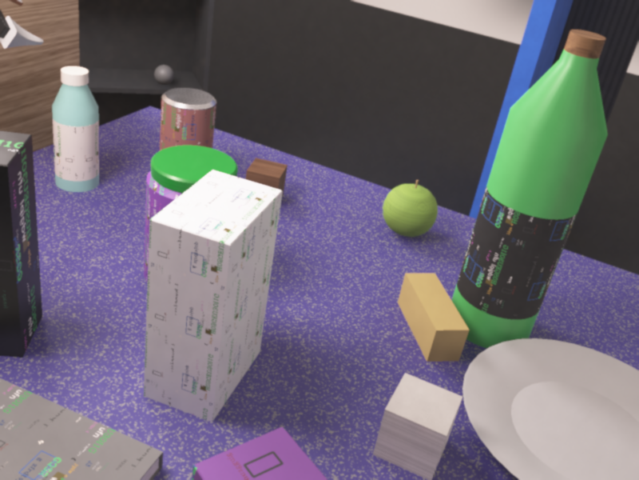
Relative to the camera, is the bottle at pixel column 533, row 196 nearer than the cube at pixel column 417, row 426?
No.

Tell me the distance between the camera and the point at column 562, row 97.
Approximately 59.6 cm.

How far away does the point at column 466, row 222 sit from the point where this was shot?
Approximately 94.8 cm.

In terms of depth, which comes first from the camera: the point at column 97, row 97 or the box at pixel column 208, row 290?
The box at pixel column 208, row 290.

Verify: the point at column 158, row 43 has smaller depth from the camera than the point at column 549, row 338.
No.

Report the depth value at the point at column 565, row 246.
Approximately 228.2 cm.

